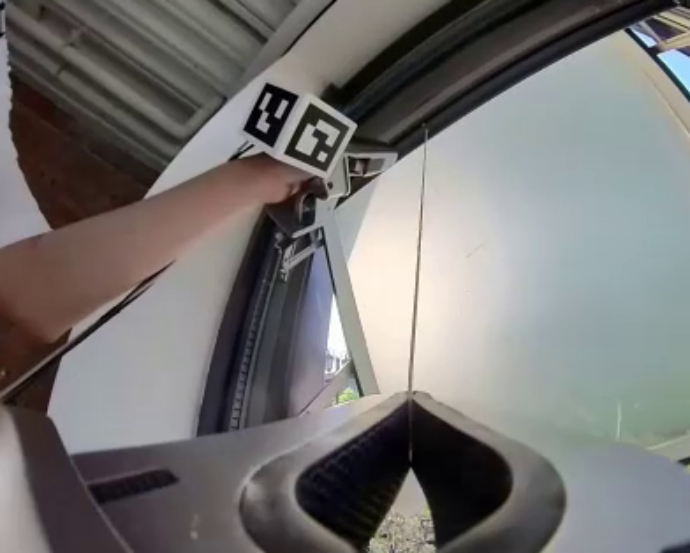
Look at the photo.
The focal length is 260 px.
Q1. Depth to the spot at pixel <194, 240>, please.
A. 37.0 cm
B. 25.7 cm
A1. B. 25.7 cm

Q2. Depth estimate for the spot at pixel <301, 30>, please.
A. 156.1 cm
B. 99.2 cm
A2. B. 99.2 cm

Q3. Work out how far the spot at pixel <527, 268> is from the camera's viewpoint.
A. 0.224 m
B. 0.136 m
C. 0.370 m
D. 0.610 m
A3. C. 0.370 m

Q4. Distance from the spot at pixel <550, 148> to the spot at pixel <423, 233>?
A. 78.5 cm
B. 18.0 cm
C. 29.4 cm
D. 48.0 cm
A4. C. 29.4 cm

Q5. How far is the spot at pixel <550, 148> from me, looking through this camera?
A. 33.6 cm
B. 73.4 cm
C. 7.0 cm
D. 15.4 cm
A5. A. 33.6 cm

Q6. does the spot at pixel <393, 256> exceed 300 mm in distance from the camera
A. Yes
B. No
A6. A. Yes

